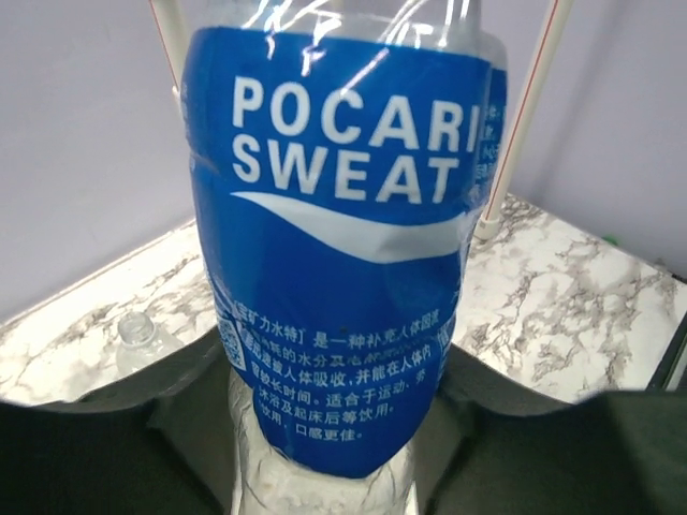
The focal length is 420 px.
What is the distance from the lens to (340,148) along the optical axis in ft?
0.20

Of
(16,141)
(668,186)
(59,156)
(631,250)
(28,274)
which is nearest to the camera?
(16,141)

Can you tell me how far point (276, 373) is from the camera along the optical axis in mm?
81

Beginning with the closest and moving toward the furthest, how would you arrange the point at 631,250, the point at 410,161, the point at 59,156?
1. the point at 410,161
2. the point at 59,156
3. the point at 631,250

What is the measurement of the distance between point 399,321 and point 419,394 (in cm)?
2.1

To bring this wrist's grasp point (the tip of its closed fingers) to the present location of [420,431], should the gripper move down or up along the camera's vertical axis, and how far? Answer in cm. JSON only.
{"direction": "down", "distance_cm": 2.2}

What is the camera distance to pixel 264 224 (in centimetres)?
6.8

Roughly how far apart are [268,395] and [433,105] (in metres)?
0.06

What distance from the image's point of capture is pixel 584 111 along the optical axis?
2.301 ft

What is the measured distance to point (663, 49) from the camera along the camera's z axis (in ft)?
1.93

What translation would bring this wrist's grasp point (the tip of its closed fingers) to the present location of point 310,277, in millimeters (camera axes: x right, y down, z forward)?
(1, -16, -80)

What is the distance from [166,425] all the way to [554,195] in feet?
2.90

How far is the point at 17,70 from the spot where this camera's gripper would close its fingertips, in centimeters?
55.5

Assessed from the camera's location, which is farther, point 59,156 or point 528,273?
point 528,273

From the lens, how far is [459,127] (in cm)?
6.5

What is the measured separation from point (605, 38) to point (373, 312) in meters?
0.76

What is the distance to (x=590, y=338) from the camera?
2.007 ft

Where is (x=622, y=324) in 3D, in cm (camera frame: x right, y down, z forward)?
(41.5, 9.3, 62.9)

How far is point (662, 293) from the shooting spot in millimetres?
670

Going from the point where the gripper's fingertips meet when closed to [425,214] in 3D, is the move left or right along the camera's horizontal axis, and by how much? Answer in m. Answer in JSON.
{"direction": "right", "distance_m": 0.019}

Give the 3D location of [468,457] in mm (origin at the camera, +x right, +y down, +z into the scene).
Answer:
(19, 30, 64)

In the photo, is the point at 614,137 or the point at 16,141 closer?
the point at 16,141

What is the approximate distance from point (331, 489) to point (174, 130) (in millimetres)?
680

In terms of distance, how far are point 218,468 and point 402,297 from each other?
0.07 m

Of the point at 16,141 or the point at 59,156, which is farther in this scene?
the point at 59,156

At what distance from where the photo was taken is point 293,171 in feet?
0.21

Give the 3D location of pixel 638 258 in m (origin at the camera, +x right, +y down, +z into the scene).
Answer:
(0.505, -0.008, 0.722)
